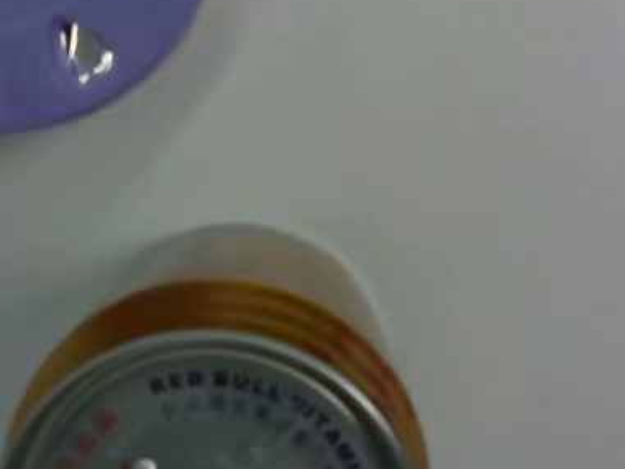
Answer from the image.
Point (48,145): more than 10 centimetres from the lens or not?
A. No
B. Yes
B
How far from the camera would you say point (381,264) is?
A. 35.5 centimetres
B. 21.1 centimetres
B
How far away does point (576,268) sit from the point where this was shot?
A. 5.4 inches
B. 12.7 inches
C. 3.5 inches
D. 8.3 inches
D
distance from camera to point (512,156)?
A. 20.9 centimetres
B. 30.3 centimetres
A
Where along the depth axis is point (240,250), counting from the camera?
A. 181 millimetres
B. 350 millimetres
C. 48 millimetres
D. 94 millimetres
A
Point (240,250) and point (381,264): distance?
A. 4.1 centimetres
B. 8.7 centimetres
A
